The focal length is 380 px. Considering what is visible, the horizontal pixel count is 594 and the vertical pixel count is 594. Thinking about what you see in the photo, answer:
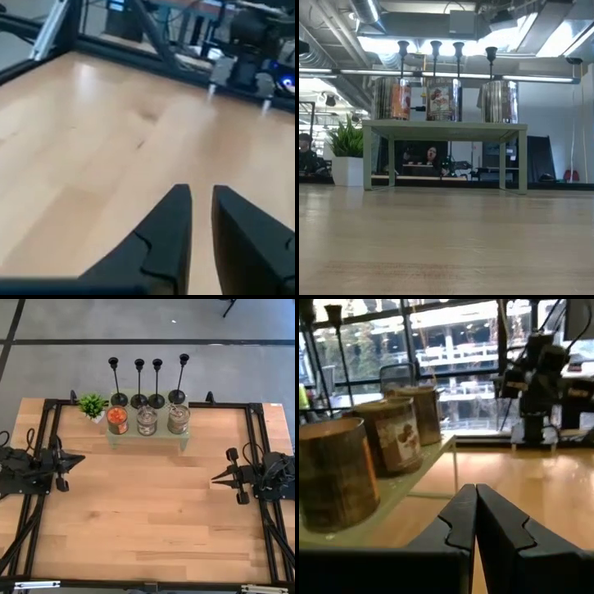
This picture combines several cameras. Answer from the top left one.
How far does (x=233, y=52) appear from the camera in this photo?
711 millimetres

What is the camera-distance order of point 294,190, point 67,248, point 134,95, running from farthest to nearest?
point 134,95 → point 294,190 → point 67,248

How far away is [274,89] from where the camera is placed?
0.721m

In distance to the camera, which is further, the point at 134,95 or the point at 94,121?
the point at 134,95

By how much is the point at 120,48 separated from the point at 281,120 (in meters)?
0.354

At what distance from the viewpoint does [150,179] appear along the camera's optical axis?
43.0 cm

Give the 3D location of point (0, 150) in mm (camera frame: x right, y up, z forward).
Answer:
(-160, -3, 426)

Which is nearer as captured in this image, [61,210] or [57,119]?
[61,210]

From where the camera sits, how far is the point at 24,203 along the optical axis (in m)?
0.359

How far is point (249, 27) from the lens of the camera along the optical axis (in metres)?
0.655

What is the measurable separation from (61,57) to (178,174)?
394mm

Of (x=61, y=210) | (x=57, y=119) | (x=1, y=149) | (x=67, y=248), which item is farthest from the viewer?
(x=57, y=119)

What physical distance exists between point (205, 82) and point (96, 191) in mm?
416

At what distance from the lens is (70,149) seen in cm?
45.5

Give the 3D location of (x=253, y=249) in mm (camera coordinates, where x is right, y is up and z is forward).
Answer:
(20, -19, 72)

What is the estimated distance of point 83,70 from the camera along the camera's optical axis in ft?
2.253

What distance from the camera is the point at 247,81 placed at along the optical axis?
0.712 meters

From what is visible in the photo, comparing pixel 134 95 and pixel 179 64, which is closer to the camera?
pixel 134 95

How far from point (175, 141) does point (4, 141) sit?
21.8 centimetres

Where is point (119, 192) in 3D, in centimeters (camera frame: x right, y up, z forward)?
(-2.9, -4.7, 40.0)

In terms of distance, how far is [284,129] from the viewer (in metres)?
0.634

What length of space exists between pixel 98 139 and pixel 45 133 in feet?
0.216

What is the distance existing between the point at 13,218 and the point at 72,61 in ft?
1.448
